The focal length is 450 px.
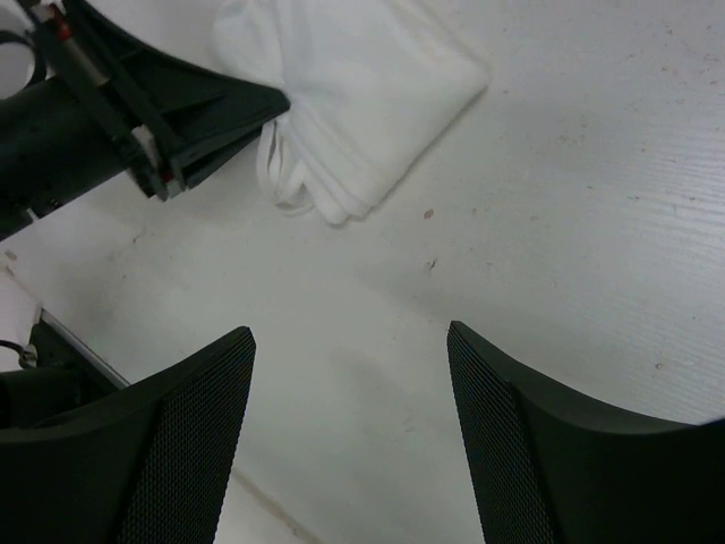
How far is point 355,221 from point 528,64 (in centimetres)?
12.0

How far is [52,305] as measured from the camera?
1.481 feet

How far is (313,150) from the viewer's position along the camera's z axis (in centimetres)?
27.6

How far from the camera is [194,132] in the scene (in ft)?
0.814

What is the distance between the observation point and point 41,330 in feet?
1.455

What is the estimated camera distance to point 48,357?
433 mm

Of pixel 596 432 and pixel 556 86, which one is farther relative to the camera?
pixel 556 86

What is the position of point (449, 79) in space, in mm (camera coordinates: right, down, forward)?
(44, -102, 231)

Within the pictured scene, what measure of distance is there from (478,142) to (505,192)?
0.098 ft

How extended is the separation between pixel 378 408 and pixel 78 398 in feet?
0.960

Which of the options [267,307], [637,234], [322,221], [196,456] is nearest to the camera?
[196,456]

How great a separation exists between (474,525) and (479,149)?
187 millimetres

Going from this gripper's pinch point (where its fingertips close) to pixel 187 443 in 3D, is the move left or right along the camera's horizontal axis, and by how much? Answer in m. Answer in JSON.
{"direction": "left", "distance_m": 0.033}

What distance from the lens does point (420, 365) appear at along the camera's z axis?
23.6cm

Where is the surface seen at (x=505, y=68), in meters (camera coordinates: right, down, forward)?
(0.069, -0.101, 0.216)

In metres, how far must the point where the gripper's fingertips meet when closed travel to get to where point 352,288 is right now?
0.111

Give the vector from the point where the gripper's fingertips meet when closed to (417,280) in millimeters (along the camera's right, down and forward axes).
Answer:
(33, -17, 89)

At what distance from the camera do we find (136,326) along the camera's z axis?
14.65 inches

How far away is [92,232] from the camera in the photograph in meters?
0.414

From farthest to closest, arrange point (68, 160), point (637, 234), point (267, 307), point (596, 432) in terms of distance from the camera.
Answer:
point (267, 307)
point (68, 160)
point (637, 234)
point (596, 432)

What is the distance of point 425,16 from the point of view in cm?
24.0

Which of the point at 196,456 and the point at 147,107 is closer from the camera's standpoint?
the point at 196,456

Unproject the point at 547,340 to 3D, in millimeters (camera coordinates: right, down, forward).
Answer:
(84, 30, 203)

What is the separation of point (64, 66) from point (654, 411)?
309 millimetres

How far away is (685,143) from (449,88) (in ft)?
0.362

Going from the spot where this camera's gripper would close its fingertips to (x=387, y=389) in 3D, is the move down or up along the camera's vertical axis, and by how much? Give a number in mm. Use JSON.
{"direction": "down", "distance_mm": 43}

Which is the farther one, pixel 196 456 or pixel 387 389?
pixel 387 389
